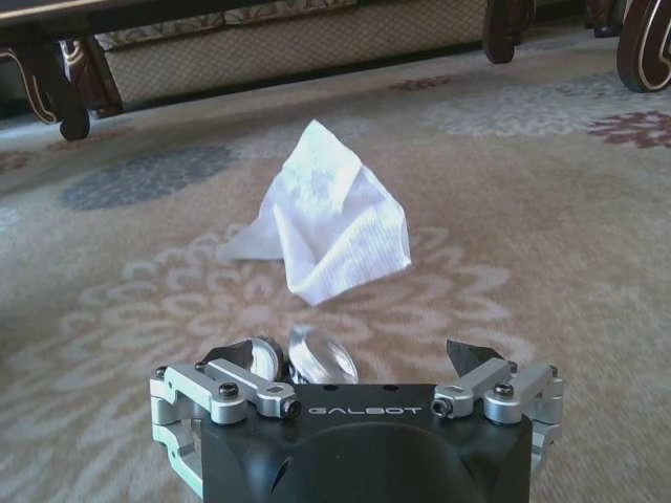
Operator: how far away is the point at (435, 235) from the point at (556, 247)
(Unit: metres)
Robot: 0.118 metres
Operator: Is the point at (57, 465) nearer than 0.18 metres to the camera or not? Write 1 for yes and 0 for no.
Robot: 0
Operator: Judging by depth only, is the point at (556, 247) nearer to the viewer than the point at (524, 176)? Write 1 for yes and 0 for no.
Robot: 1
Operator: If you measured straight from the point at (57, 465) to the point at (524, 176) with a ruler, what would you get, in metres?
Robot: 0.577 metres
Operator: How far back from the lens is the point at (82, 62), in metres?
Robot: 1.704 metres
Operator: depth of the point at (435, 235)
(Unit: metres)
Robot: 0.452 metres
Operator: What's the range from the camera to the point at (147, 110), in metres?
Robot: 1.825 metres
